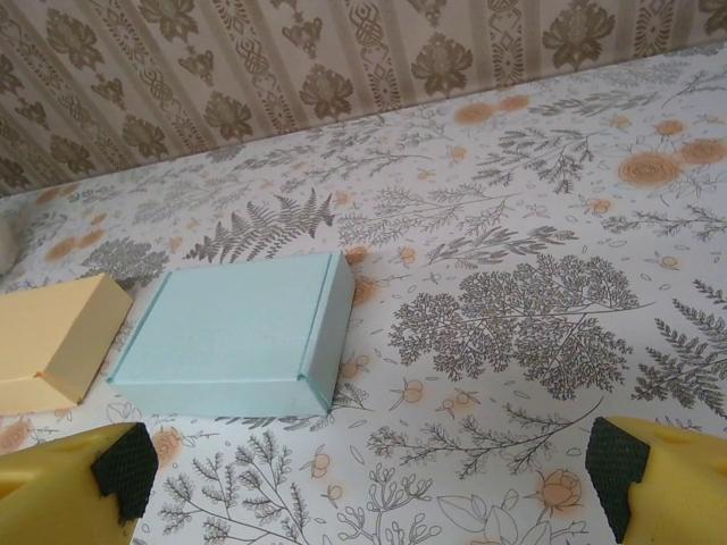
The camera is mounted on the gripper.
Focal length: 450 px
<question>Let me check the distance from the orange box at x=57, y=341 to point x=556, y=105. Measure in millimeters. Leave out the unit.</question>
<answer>482</answer>
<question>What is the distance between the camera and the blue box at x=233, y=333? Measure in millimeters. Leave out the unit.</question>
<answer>289</answer>
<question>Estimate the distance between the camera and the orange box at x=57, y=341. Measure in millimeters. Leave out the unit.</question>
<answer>340</answer>
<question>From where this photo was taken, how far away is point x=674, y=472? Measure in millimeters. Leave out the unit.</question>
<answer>70</answer>
